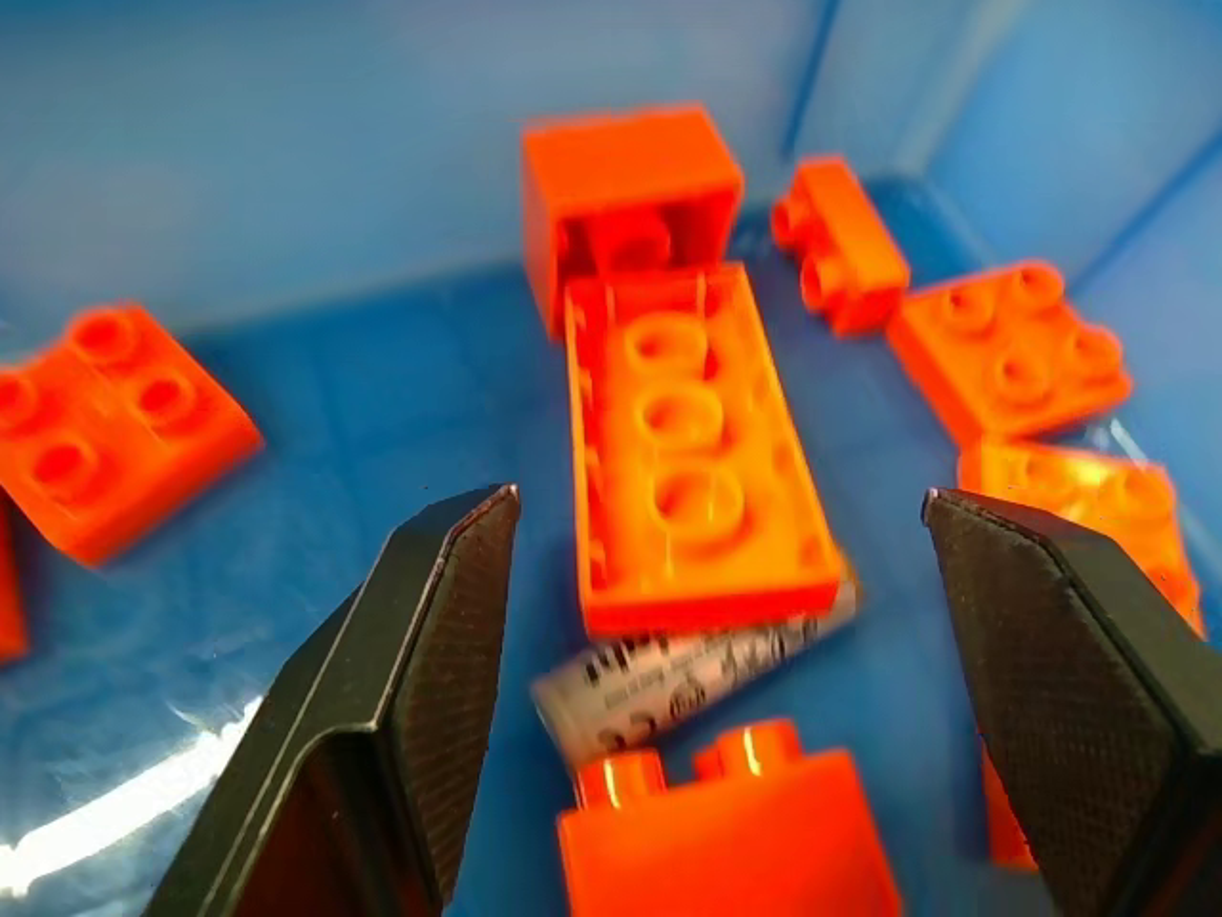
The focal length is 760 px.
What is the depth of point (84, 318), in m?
0.117
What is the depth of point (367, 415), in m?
0.130
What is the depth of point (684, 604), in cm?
10.3
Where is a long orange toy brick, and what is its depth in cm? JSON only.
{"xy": [694, 467], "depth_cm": 11.0}
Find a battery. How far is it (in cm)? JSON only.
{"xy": [682, 673], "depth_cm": 10.8}
